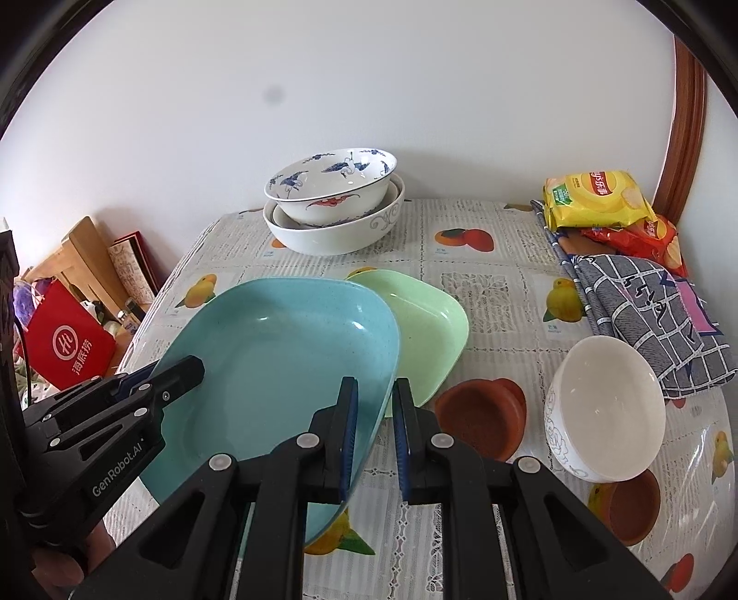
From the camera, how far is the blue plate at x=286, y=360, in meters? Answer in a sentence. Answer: Seen from the camera, the blue plate at x=286, y=360 lies at a depth of 0.156 m.
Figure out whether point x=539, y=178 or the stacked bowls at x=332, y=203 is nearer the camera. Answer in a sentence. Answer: Between the stacked bowls at x=332, y=203 and point x=539, y=178, the one that comes first in depth is the stacked bowls at x=332, y=203.
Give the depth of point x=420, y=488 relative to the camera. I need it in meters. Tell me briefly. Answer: From the lens, point x=420, y=488 is about 0.064 m away.
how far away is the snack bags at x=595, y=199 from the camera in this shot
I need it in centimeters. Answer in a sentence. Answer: The distance from the camera to the snack bags at x=595, y=199 is 29.0 cm.
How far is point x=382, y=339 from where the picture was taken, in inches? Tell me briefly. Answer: The range from the camera to point x=382, y=339 is 5.3 in.
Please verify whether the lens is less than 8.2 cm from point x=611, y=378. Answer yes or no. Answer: No.
